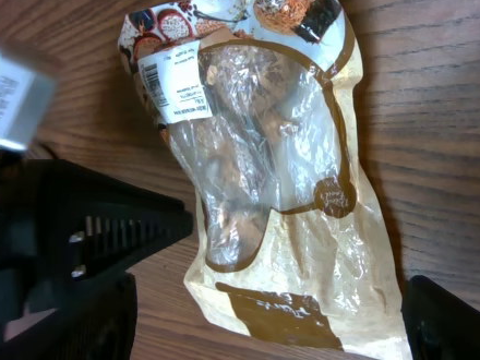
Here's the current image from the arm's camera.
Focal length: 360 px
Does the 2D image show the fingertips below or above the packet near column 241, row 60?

Below.

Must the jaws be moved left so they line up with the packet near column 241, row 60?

Yes.

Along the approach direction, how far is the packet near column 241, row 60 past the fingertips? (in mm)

99 millimeters.

